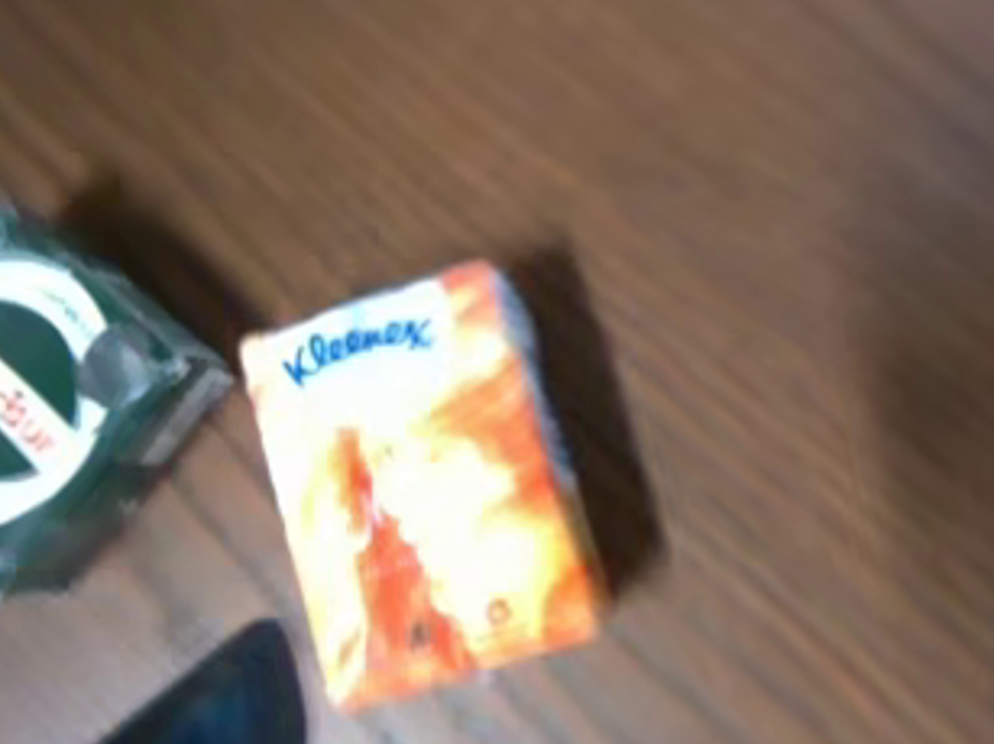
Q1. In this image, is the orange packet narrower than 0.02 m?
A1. Nope

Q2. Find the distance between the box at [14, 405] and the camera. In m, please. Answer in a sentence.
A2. The box at [14, 405] lies at roughly 0.212 m from the camera.

